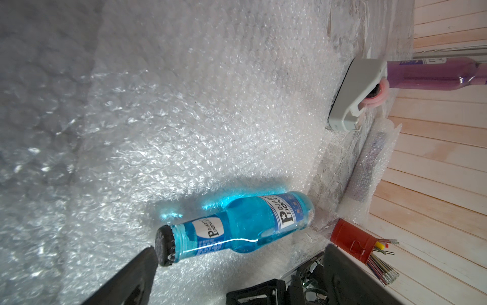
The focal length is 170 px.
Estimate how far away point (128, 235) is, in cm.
13.7
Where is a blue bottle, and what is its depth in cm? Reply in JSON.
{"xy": [256, 220], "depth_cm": 17.1}
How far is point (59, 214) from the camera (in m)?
0.11
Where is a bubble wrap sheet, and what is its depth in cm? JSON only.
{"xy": [166, 104], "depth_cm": 12.7}
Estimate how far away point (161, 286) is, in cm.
17.4
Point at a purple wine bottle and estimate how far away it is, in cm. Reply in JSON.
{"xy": [425, 73], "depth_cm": 32.1}
